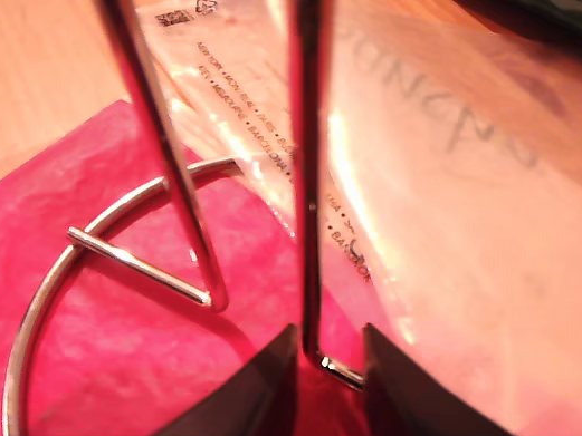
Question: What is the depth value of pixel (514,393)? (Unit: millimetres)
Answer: 132

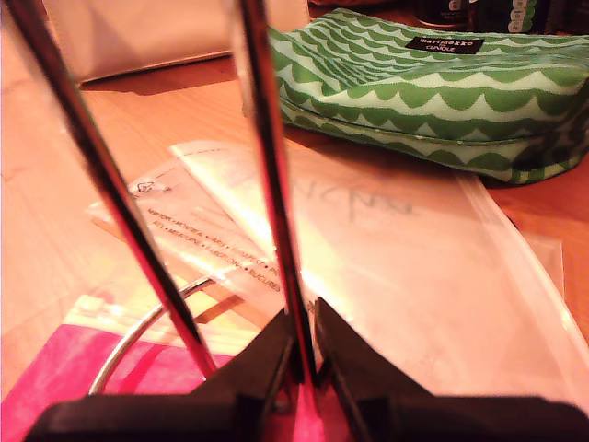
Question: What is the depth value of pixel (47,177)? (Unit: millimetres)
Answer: 278

